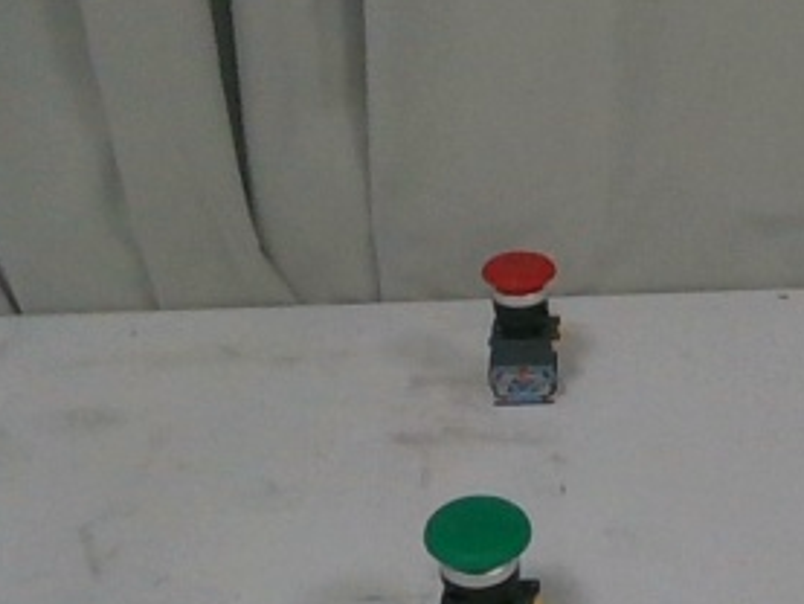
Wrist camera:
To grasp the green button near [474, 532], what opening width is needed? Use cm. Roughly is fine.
4 centimetres.

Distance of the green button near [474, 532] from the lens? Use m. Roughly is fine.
0.42 metres.

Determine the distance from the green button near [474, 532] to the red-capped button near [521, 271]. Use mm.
204 millimetres.

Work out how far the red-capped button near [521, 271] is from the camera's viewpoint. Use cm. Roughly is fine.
59 centimetres.

